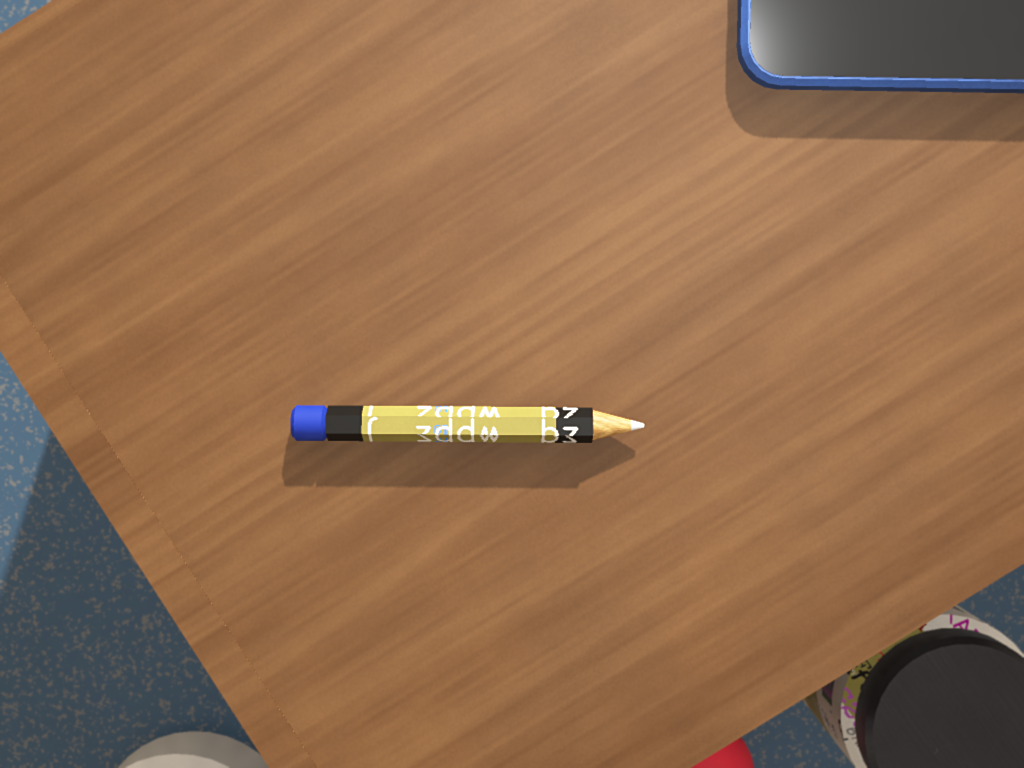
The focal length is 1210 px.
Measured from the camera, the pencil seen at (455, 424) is 0.30 m away.
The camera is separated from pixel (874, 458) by 0.31 m.
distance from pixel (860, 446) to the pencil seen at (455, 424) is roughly 0.10 m
